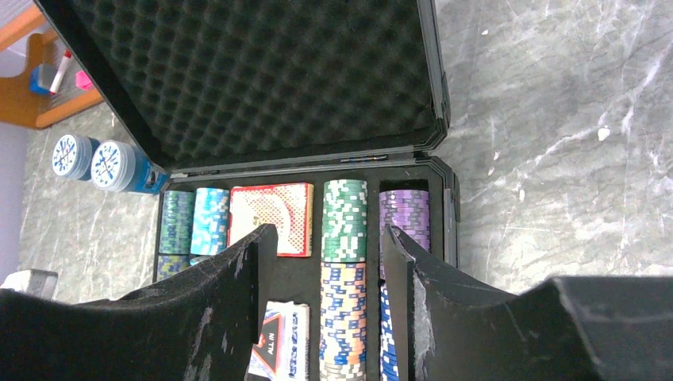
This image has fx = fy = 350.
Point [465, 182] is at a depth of 307 millimetres.
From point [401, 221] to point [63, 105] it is 642 millimetres.
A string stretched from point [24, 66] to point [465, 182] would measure 795 millimetres.
